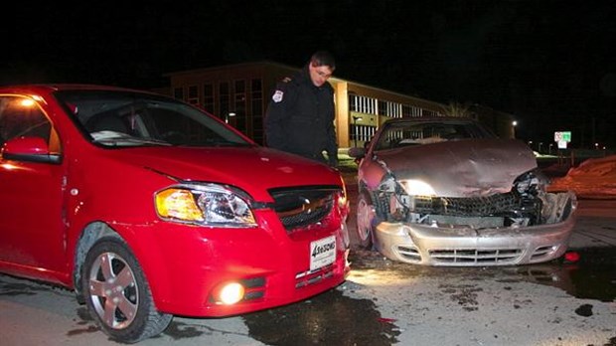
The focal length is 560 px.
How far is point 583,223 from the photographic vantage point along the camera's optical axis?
26.2 feet

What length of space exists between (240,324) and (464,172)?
99.0 inches

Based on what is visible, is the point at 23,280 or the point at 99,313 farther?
the point at 23,280

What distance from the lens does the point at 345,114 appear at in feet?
153

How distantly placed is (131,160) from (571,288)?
357cm

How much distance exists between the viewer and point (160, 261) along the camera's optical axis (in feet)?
10.5

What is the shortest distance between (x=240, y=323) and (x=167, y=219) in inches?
44.3

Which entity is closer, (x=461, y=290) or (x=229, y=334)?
(x=229, y=334)

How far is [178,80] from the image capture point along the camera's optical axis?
45219 millimetres

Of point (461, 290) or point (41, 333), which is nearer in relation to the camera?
point (41, 333)

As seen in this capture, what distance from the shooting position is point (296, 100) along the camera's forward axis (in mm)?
5438

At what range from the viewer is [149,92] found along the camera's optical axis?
4828 millimetres

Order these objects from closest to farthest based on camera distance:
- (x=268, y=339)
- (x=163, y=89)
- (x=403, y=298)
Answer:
(x=268, y=339) → (x=403, y=298) → (x=163, y=89)

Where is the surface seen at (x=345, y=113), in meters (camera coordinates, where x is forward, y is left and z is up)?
(46.75, -3.09, 4.90)

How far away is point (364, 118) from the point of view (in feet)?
165

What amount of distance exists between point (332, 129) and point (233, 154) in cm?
205

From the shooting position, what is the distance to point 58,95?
412 cm

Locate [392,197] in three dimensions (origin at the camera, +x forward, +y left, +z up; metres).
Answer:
(5.22, -0.79, -0.23)

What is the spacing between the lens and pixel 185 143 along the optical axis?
4234 mm

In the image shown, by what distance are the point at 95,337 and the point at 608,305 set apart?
3587mm

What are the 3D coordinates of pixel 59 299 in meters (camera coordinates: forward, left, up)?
(4.54, 2.00, -1.02)

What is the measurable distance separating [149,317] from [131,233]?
520 millimetres

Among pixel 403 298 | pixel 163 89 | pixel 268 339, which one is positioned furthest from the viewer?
pixel 163 89
